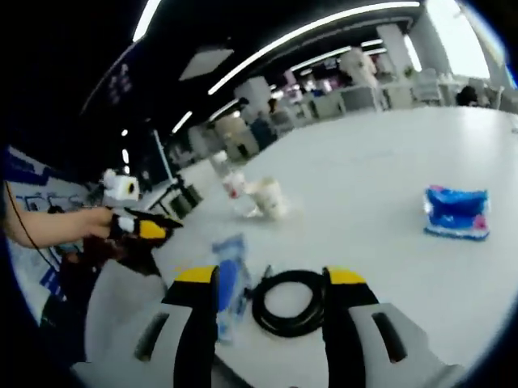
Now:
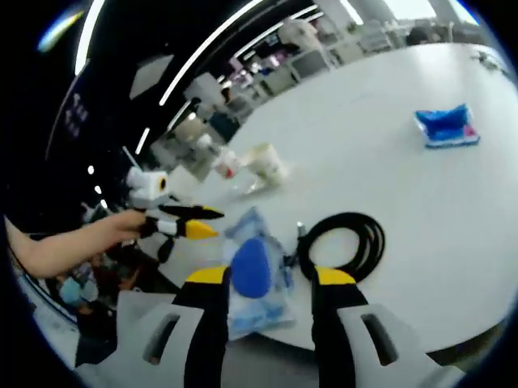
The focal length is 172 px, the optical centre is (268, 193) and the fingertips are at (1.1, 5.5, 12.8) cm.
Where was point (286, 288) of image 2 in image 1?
[236, 314]
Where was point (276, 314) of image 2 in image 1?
[222, 330]
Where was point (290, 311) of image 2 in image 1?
[231, 333]
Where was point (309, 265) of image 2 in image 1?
[260, 305]
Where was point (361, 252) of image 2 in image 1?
[306, 313]
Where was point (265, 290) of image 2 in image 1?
[221, 308]
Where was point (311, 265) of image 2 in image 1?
[262, 306]
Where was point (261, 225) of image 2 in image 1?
[242, 252]
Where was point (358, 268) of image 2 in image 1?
[301, 324]
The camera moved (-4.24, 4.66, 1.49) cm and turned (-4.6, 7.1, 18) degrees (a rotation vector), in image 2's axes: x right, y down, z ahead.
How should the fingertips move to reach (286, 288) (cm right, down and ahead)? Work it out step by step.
Match in image 1: (236, 314)
Lens distortion: large, but it has little effect on this depth
Without the rotation = (236, 314) rotated by (4.6, -7.1, -18) degrees = (252, 303)
Disparity in x = 252 - 286 = -34 px
Pixels from centre = 252 - 268 = -16 px
Depth = (focal length * move right - pixels from centre * move ahead) / disparity = (172 * (-4.24) - (-16) * 1.49) / (-34) = (-729.28 - (-23.84)) / (-34) = -705.44 / (-34) = 20.7 cm
Right of the camera ~ 2.4 cm
Down from the camera ~ 12.8 cm
Offset = (right, down, depth) - fingertips = (2.4, 12.8, 20.7) - (1.1, 5.5, 12.8) = (1.3, 7.3, 7.9) cm
Between the fingers? no
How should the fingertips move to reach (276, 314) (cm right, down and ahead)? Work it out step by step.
Match in image 1: (222, 330)
Lens distortion: too large to triangulate
Depth by eye ~ 17.5 cm
Right of the camera ~ 1.0 cm
Down from the camera ~ 15.0 cm
Offset = (right, down, depth) - fingertips = (1.0, 15.0, 17.5) - (1.1, 5.5, 12.8) = (-0.1, 9.5, 4.7) cm
Between the fingers? no
